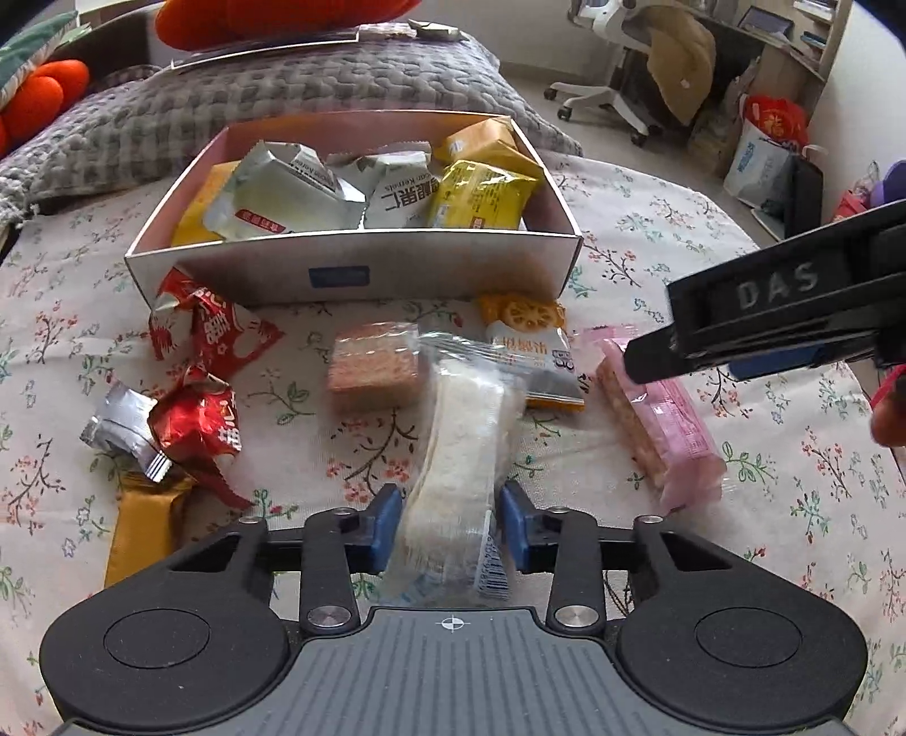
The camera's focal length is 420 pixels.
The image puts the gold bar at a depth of 0.132 meters.
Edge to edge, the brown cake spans 0.039 meters.
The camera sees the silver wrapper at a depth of 0.147 meters.
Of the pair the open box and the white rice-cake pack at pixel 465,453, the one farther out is the open box.
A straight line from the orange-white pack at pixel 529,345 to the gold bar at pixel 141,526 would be 0.192 meters long.
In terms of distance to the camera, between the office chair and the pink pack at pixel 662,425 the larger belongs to the office chair.
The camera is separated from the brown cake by 0.177 meters.
